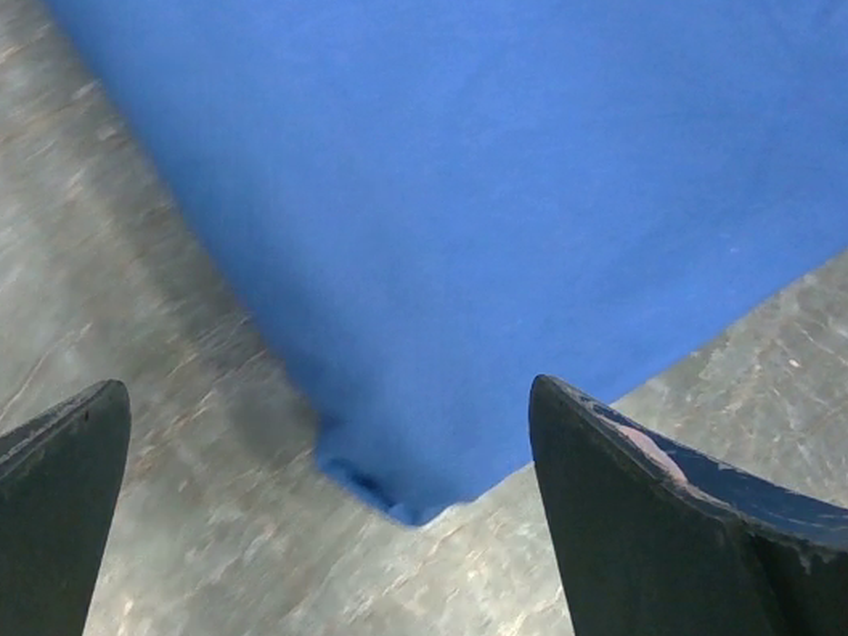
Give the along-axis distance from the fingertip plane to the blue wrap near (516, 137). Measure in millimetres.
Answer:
160 millimetres
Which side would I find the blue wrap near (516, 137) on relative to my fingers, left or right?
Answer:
right
